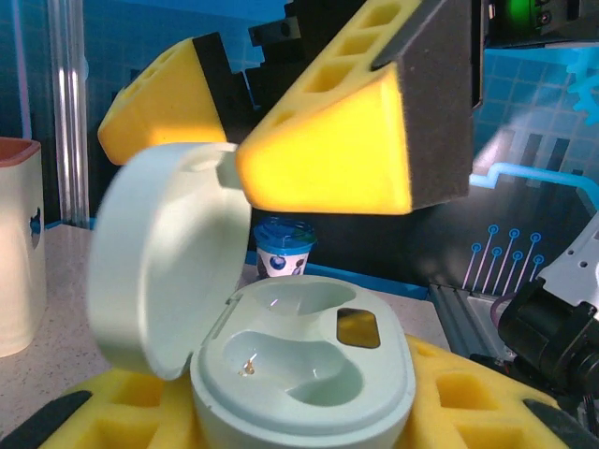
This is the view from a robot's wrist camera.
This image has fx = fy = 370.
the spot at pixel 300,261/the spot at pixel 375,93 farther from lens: spot at pixel 300,261
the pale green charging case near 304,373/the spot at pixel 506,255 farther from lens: spot at pixel 506,255
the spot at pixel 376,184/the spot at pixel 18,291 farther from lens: spot at pixel 18,291
